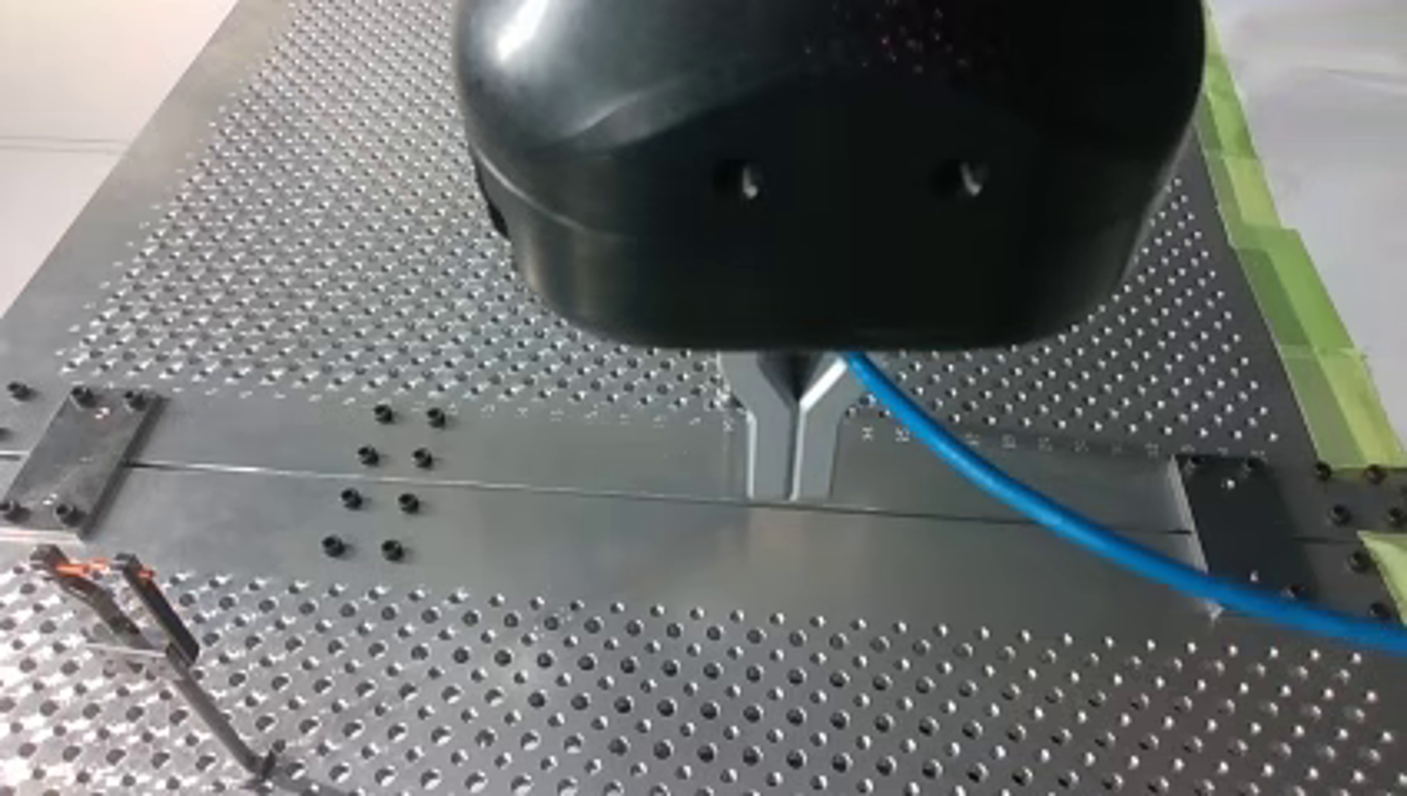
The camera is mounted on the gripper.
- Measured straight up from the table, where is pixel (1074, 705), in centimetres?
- 0.0 centimetres
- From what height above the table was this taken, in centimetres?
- 44.0 centimetres
